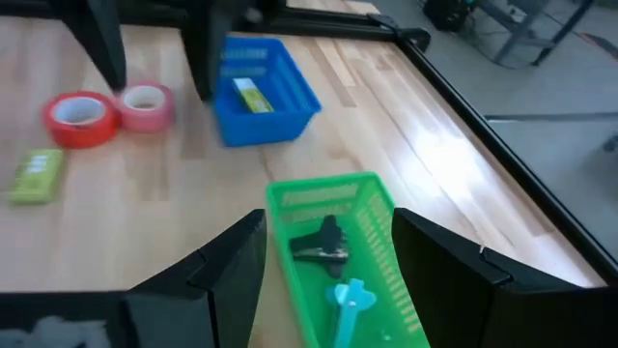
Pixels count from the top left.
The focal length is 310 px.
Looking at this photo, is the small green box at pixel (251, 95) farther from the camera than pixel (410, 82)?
No
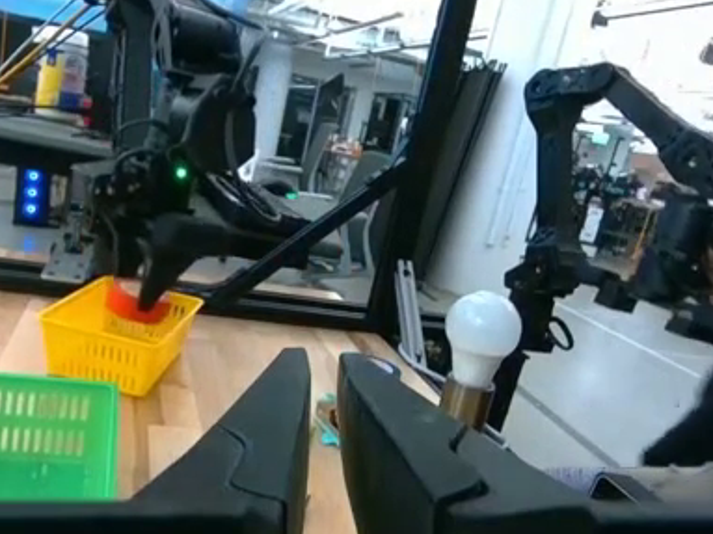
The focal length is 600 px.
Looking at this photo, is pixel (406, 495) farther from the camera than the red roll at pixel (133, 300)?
No
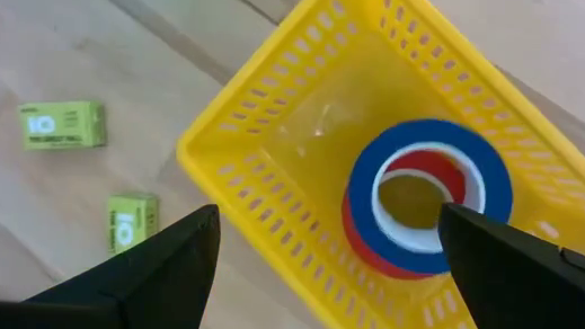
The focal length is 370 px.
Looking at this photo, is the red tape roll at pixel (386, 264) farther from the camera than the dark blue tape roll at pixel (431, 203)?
No
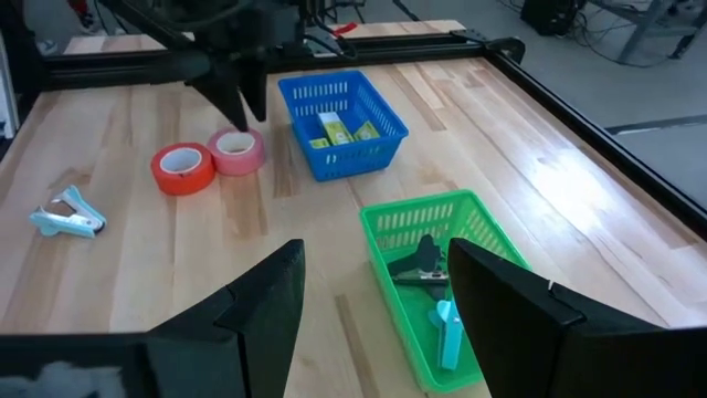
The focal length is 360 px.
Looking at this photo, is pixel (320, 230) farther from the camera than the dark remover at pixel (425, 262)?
Yes
